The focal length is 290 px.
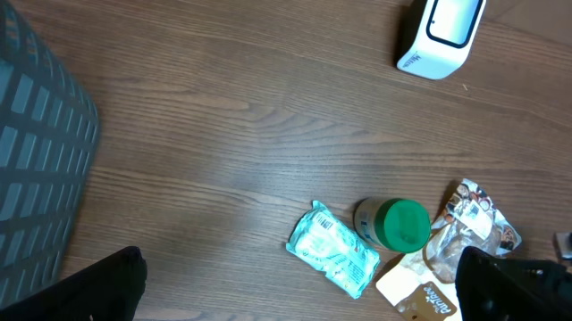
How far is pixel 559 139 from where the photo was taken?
1.735ft

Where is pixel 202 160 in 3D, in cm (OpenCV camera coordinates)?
(-11.5, -0.2, 39.1)

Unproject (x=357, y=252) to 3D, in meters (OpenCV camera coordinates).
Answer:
(0.094, 0.124, 0.392)

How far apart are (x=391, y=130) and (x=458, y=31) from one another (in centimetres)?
16.8

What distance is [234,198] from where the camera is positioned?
39.5 cm

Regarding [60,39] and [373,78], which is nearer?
[60,39]

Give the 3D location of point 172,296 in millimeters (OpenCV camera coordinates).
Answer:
(-147, 172, 366)

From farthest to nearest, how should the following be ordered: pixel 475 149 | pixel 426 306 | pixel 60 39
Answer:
pixel 475 149 > pixel 426 306 > pixel 60 39

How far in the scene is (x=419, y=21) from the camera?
416 millimetres

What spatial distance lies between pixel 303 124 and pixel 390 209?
169 mm

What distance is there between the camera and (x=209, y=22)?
413 millimetres

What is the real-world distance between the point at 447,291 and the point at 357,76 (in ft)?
1.133

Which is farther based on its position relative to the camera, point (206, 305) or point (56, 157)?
point (206, 305)

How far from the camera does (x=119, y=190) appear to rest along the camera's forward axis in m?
0.366

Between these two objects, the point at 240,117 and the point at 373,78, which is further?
the point at 373,78

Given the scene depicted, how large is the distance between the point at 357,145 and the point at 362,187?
0.064 meters

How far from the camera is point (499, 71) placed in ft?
1.692

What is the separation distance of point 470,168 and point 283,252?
13.43 inches

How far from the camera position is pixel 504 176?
19.45 inches

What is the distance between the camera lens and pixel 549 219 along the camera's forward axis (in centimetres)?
50.5

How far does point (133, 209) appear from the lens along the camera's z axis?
0.367 metres

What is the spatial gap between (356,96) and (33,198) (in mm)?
405

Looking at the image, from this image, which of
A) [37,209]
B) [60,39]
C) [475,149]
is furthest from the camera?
[475,149]
